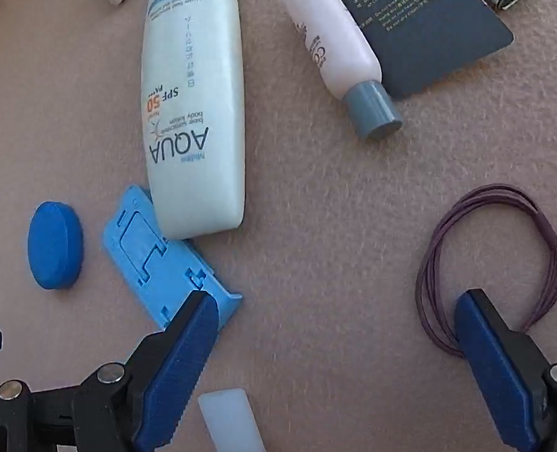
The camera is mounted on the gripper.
distance from camera to pixel (11,144) (centimeters)?
Answer: 24.9 centimetres
Check whether pixel (241,254) lies at a greater depth than pixel (196,330).
Answer: yes
What's the distance to pixel (193,92) from the camera position (centimeters)?
Answer: 13.4 centimetres
Next, the distance between pixel (505,59) and pixel (193,92). In centimeters, please.
Answer: 11.4 centimetres
Let me check the distance from pixel (238,236) to pixel (241,254). In centimeters, please.
Answer: 0.7 centimetres
the depth at pixel (312,221) (centimeters)?
Answer: 13.6 centimetres
How much is the distance from pixel (196,330) to pixel (11,144) (centimeters)?
Answer: 25.7 centimetres
